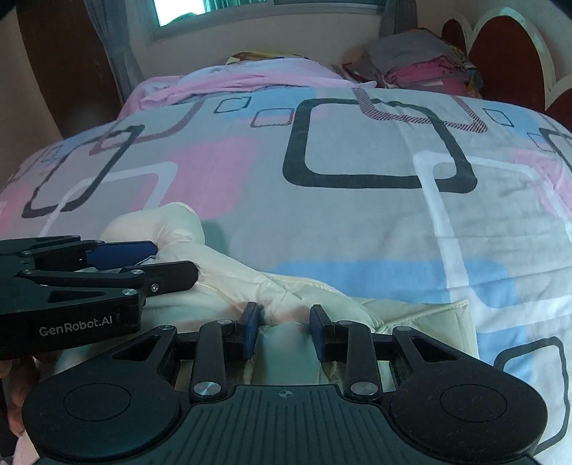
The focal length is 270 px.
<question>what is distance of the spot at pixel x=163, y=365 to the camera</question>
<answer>7 cm.</answer>
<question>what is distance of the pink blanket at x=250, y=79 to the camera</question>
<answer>60 cm.</answer>
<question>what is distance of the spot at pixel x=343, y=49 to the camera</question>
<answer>142 cm.</answer>
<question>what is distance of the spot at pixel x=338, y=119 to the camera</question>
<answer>39 cm.</answer>
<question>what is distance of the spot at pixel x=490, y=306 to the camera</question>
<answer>19 cm.</answer>
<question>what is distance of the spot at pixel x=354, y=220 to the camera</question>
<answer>26 cm.</answer>
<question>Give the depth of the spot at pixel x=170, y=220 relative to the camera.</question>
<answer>The spot at pixel x=170, y=220 sits about 20 cm away.</answer>
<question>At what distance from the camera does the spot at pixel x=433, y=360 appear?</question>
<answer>7 cm, roughly.</answer>
